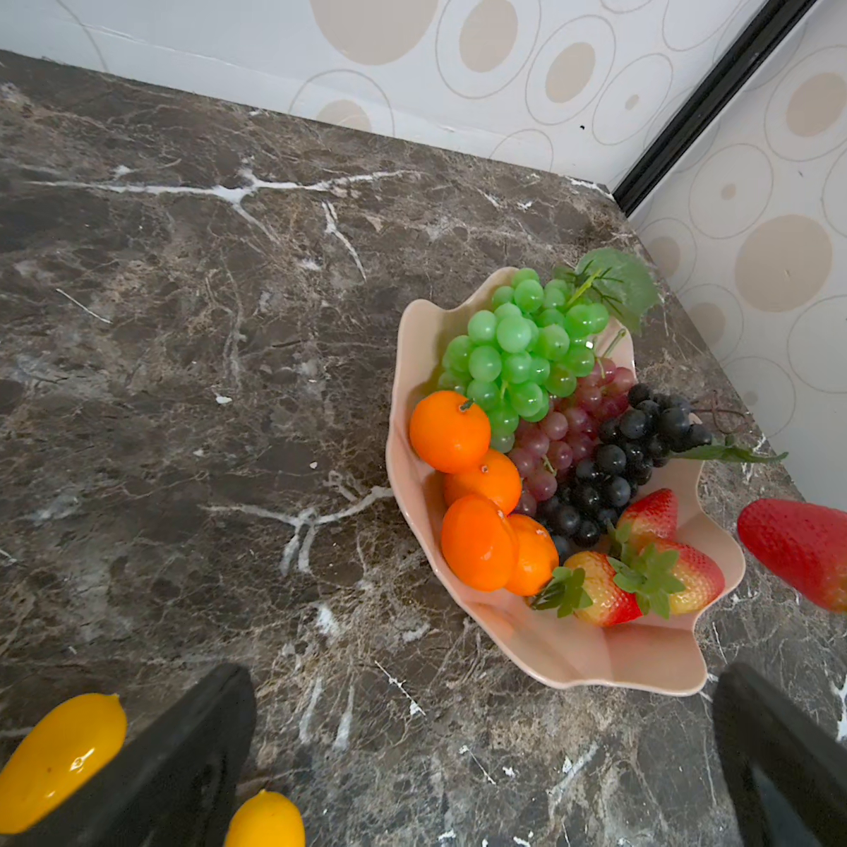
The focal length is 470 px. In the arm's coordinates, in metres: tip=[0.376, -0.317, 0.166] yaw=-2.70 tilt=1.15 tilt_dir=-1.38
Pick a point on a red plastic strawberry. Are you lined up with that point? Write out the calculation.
Red plastic strawberry: at (820, 548)
Spot straight below the gripper: (302, 746)
Offset right in the picture ≈ 0.165 m
Offset up in the picture ≈ 0.060 m
Picture right, in the arm's axes = (cos(yaw), sin(yaw)) = (cos(-2.70), sin(-2.70)) = (-0.904, -0.427)
Picture up, in the arm's axes = (-sin(yaw), cos(yaw)) = (0.427, -0.904)
Move = offset right * picture right + offset up * picture up = 0.165 * (-0.904, -0.427) + 0.060 * (0.427, -0.904) = (-0.124, -0.125) m
Goal = tip + move = (0.376, -0.317) + (-0.124, -0.125) = (0.252, -0.442) m
Distance to move = sqrt((-0.124)^2 + (-0.125)^2) = 0.176 m
Lined up (within 0.02 m)? 0.176 >= 0.02, so no
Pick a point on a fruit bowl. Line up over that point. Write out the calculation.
Fruit bowl: at (646, 654)
Spot straight below the gripper: (302, 746)
Offset right in the picture ≈ 0.159 m
Offset up in the picture ≈ 0.039 m
Picture right, in the arm's axes = (cos(yaw), sin(yaw)) = (cos(-2.70), sin(-2.70)) = (-0.904, -0.427)
Picture up, in the arm's axes = (-sin(yaw), cos(yaw)) = (0.427, -0.904)
Move = offset right * picture right + offset up * picture up = 0.159 * (-0.904, -0.427) + 0.039 * (0.427, -0.904) = (-0.127, -0.103) m
Goal = tip + move = (0.376, -0.317) + (-0.127, -0.103) = (0.249, -0.420) m
Distance to move = sqrt((-0.127)^2 + (-0.103)^2) = 0.164 m
Lined up already (within 0.02 m)? 0.164 >= 0.02, so no
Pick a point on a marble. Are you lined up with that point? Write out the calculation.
Marble: at (118, 272)
Spot straight below the gripper: (302, 746)
Offset right in the picture ≈ -0.141 m
Offset up in the picture ≈ 0.200 m
Picture right, in the arm's axes = (cos(yaw), sin(yaw)) = (cos(-2.70), sin(-2.70)) = (-0.904, -0.427)
Picture up, in the arm's axes = (-sin(yaw), cos(yaw)) = (0.427, -0.904)
Move = offset right * picture right + offset up * picture up = -0.141 * (-0.904, -0.427) + 0.200 * (0.427, -0.904) = (0.213, -0.121) m
Goal = tip + move = (0.376, -0.317) + (0.213, -0.121) = (0.589, -0.438) m
Distance to move = sqrt(0.213^2 + (-0.121)^2) = 0.245 m
Lined up (within 0.02 m)? 0.245 >= 0.02, so no
